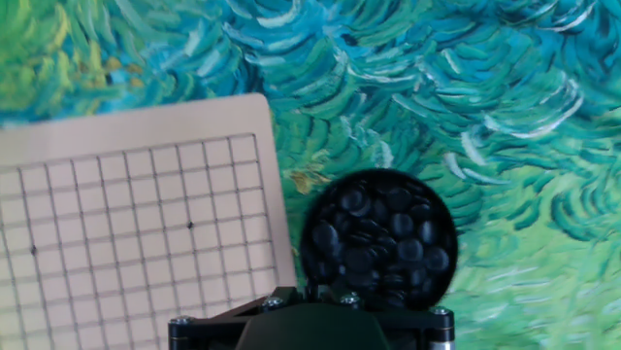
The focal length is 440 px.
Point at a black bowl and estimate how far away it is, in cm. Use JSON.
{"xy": [378, 246], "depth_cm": 36.8}
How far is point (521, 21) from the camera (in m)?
0.40
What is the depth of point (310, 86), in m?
0.39
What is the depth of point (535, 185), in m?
0.41
